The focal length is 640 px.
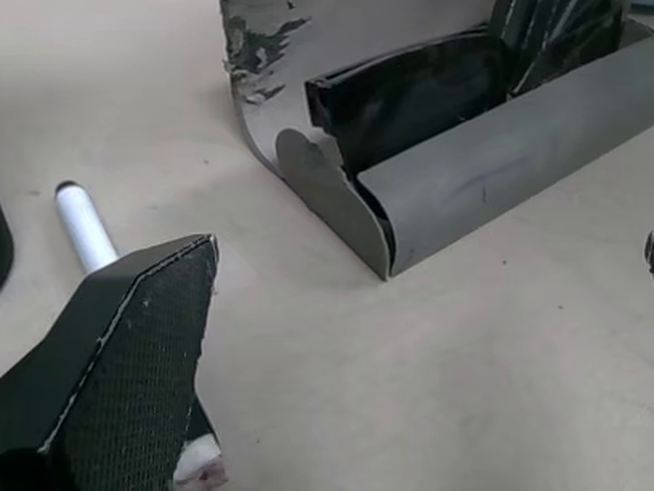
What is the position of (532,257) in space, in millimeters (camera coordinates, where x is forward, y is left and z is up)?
(194, -64, -4)

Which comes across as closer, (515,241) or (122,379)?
(122,379)

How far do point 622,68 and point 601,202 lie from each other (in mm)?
47

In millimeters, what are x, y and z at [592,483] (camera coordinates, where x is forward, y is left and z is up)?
(145, -61, -55)

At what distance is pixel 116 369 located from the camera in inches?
2.75

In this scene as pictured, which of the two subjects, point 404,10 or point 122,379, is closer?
point 122,379

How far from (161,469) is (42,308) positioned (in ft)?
0.381

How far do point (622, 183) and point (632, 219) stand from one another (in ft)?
0.059

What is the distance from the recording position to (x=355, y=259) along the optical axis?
7.61 inches

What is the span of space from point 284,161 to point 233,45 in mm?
39

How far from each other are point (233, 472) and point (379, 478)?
0.033m

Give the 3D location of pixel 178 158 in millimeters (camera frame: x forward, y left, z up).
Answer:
(227, 52, 31)

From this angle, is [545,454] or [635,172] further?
[635,172]

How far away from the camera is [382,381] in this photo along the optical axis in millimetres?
165

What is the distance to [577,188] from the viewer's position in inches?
8.49

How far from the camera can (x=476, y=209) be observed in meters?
0.189

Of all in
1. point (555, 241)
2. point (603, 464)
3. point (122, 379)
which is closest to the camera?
point (122, 379)

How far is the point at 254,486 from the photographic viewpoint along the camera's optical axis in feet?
0.484

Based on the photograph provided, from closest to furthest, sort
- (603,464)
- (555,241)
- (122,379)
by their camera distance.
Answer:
(122,379) < (603,464) < (555,241)

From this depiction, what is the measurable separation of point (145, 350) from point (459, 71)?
14.6 centimetres

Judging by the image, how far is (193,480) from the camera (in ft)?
0.454

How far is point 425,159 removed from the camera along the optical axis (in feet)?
0.593

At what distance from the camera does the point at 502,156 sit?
0.188m
